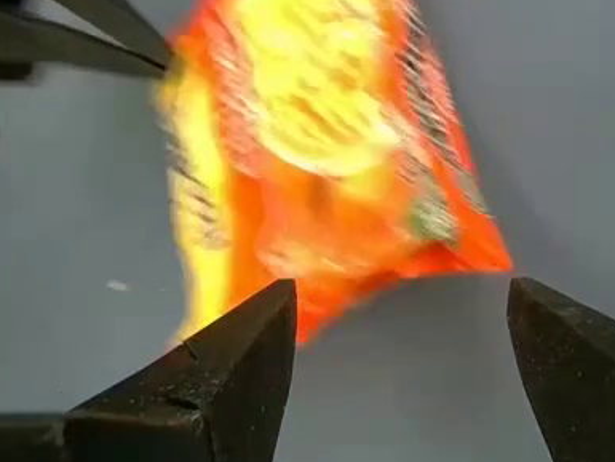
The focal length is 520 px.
**What's the difference between how far point [559, 238] is and how far point [218, 382] is from the camera? A rough figure will do.**
Behind point [218, 382], at a greater camera distance, sits point [559, 238], by 6 centimetres.

**point [446, 434] further from lens than point [125, 242]
Answer yes or no.**
no

**camera to point [312, 7] distance pls
A rough figure will do.**
Point [312, 7] lies at roughly 15 centimetres from the camera.

**How much distance separates the camera from point [449, 331]? A rough figure will do.**
Relative to the camera, point [449, 331] sits at a depth of 14 centimetres.

**Tell me the distance between the camera and point [265, 136]. A rough figure will do.**
From where the picture was taken, point [265, 136] is about 15 centimetres away.

